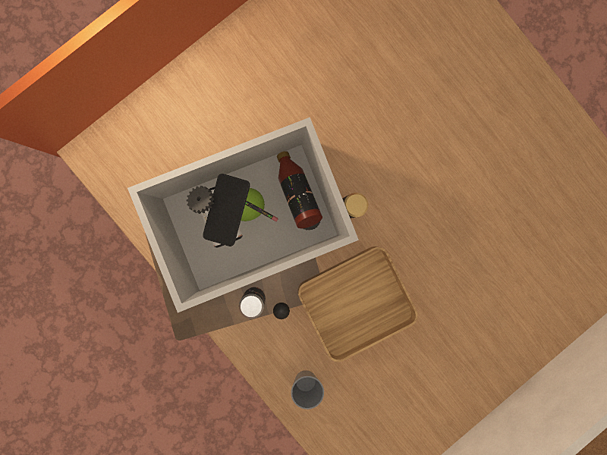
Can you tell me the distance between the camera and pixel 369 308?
47.62 inches

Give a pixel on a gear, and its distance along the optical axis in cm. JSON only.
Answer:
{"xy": [200, 199], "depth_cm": 102.4}

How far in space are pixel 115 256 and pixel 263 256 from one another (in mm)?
1007

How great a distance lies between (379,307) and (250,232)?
36.0 centimetres

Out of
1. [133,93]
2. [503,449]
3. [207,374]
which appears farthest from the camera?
[207,374]

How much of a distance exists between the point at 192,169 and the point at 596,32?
6.291 feet

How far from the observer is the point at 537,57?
1.236 meters

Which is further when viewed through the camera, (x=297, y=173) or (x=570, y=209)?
(x=570, y=209)

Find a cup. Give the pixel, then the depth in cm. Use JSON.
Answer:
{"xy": [306, 390], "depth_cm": 120.2}

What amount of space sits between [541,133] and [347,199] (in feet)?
1.777

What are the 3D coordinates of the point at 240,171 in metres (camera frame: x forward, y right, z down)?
(1.197, -0.149, -0.133)

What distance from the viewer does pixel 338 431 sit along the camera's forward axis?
1209 millimetres

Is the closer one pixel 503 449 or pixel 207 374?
pixel 503 449

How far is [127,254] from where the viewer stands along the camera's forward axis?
6.480 feet

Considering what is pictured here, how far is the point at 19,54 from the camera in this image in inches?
77.16

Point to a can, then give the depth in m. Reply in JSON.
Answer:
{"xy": [356, 205], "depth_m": 1.079}

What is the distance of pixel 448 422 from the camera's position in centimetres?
122.2

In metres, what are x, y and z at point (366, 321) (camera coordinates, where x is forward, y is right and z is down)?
(1.209, 0.150, 0.227)

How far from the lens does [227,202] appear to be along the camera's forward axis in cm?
103.5

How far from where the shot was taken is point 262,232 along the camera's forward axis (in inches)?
47.20
